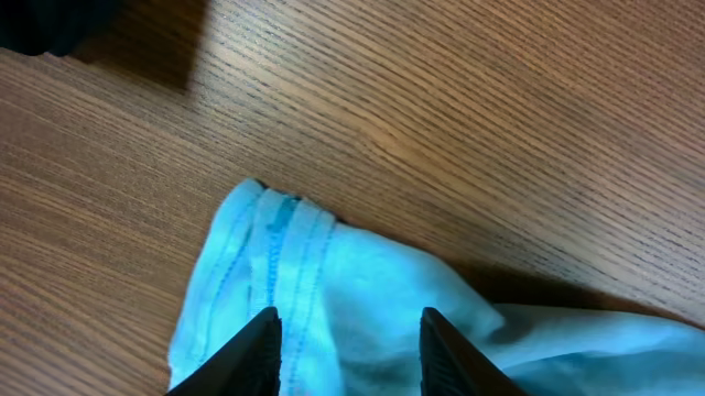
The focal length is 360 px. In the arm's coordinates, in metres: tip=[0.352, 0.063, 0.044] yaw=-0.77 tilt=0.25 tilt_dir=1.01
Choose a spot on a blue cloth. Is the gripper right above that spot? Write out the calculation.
Blue cloth: at (348, 282)
Spot straight below the gripper: (357, 258)
Gap right in the image ~ -0.004 m
Gap up in the image ~ -0.011 m
Image right, in the arm's axes = (cos(yaw), sin(yaw)) = (cos(-0.77), sin(-0.77)) = (0.718, -0.696)
Image up, in the arm's axes = (-sin(yaw), cos(yaw)) = (0.696, 0.718)
Move = gap right * image right + gap up * image up = -0.004 * (0.718, -0.696) + (-0.011) * (0.696, 0.718) = (-0.011, -0.005) m
Goal = tip + move = (0.352, 0.063) + (-0.011, -0.005) = (0.341, 0.058) m
Length of the move = sqrt((-0.011)**2 + (-0.005)**2) = 0.012 m
Lined up (within 0.02 m)? 0.012 < 0.02, so yes
